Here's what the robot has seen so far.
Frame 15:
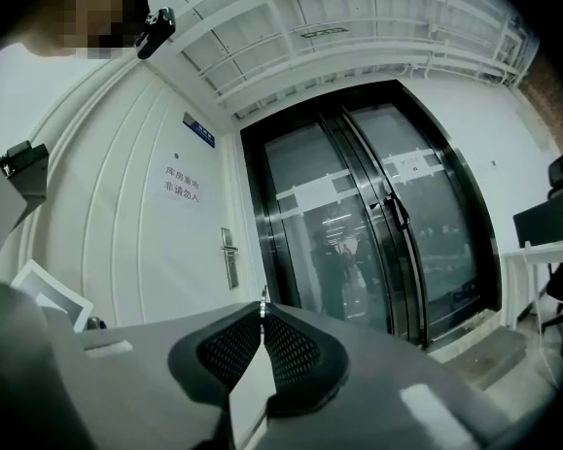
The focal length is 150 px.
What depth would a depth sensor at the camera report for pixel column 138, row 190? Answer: 0.365 metres
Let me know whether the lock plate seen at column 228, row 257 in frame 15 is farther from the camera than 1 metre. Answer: no
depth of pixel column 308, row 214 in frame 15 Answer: 1.164 metres
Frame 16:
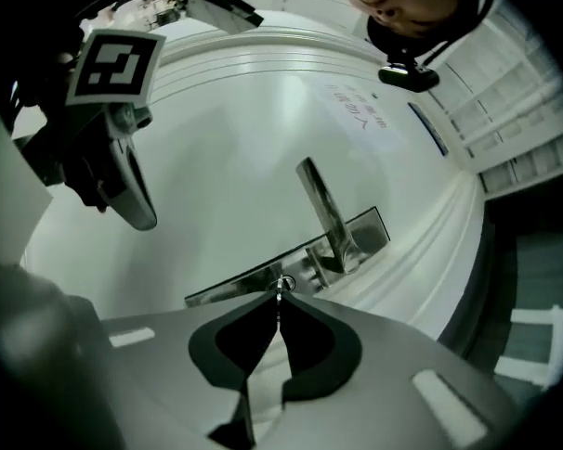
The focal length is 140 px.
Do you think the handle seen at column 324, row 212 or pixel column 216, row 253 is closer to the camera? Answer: the handle seen at column 324, row 212
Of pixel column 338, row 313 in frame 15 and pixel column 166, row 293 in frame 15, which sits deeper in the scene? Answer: pixel column 338, row 313 in frame 15
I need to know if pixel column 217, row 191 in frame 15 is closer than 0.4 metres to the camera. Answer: no
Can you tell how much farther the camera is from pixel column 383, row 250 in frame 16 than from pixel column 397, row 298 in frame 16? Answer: 0.045 metres
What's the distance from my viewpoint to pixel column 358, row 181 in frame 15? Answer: 1.063 metres
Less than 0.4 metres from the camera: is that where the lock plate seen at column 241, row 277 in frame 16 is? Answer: yes
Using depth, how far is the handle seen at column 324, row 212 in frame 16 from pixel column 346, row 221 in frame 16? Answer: 0.095 metres
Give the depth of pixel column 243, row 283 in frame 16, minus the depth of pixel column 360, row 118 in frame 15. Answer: -0.994 metres
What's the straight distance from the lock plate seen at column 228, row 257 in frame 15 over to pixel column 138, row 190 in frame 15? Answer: 0.520 metres
